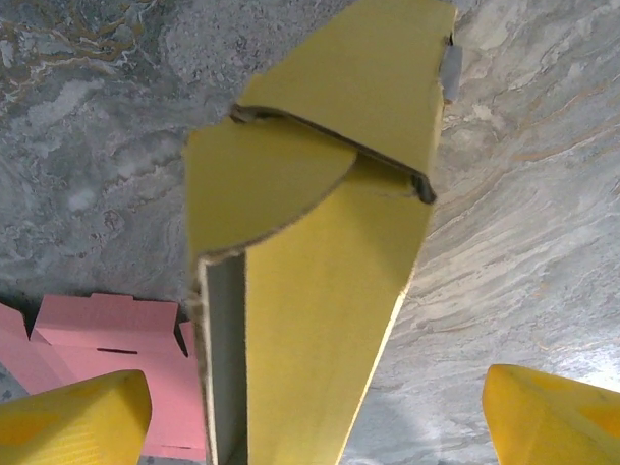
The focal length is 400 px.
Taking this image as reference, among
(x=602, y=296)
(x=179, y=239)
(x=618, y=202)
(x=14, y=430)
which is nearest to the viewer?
(x=14, y=430)

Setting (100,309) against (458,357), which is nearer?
(458,357)

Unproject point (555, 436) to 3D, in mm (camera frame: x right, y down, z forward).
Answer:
(42, 35, 67)

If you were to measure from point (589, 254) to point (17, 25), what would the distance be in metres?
0.321

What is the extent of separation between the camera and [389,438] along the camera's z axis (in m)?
0.386

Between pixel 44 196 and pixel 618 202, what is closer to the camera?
pixel 618 202

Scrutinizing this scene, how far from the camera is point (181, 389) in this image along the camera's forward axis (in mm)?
382

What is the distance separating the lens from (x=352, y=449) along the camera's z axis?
0.423m

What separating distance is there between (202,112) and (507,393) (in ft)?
0.623

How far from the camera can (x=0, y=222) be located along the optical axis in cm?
32.3

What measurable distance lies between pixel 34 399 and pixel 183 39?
168 mm

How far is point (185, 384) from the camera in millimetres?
375

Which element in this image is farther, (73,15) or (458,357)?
(458,357)

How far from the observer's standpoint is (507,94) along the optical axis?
0.551ft

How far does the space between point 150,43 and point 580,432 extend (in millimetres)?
219

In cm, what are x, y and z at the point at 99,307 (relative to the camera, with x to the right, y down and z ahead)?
(-18.1, 6.5, 33.9)

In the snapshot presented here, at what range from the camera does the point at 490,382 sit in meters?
0.091

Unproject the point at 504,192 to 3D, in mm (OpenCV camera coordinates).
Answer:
(96, -20, 196)

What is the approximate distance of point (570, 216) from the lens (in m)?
0.194

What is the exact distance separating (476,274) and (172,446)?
1.400 ft

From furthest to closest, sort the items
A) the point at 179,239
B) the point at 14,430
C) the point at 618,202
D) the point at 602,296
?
1. the point at 179,239
2. the point at 602,296
3. the point at 618,202
4. the point at 14,430

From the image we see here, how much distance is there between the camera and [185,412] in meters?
0.411

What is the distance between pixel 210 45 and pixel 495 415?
0.186m
